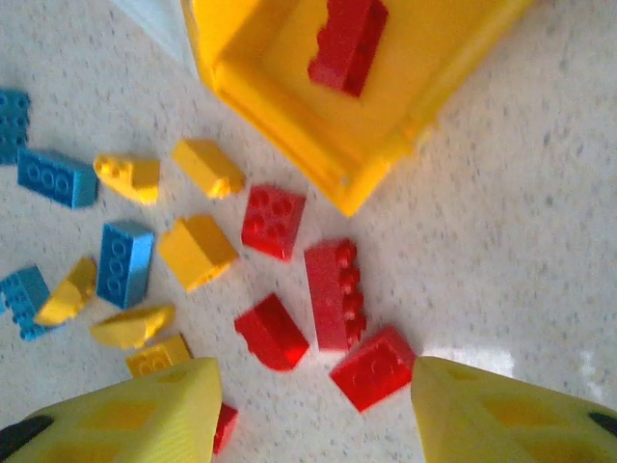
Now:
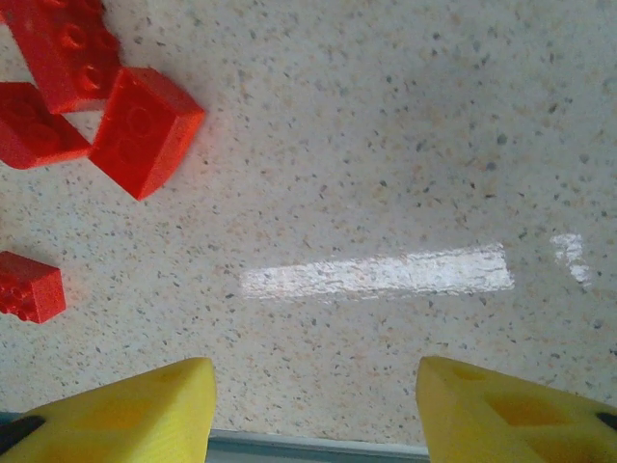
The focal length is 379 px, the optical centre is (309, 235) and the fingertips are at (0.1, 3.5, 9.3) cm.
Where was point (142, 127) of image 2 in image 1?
[381, 373]
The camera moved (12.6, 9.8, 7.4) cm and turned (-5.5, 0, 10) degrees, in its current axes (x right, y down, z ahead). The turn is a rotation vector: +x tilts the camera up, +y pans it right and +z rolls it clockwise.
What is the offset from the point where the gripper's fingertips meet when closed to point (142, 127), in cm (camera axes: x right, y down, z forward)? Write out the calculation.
Match in image 1: (381, 373)
Lens distortion: small
Without the rotation = (381, 373) rotated by (5.5, 0, -10) degrees = (398, 319)
Parallax in x = 398 - 142 = 256 px
Pixels from centre = 398 - 309 = 89 px
Depth = (focal length * move right - pixels from centre * move ahead) / parallax = (379 * 12.6 - 89 * 7.4) / 256 = (4775.4 - 658.6) / 256 = 4116.8 / 256 = 16.1 cm
Right of the camera = (x - centre x) * depth / focal length = (142 - 309) * 16.1 / 379 = -7.1 cm
Down from the camera = (y - centre y) * depth / focal length = (127 - 235) * 16.1 / 379 = -4.6 cm
Offset = (right, down, depth) - fingertips = (-7.1, -4.6, 16.1) - (0.1, 3.5, 9.3) = (-7.2, -8.1, 6.8) cm
Would closing now pinch that exact spot? no
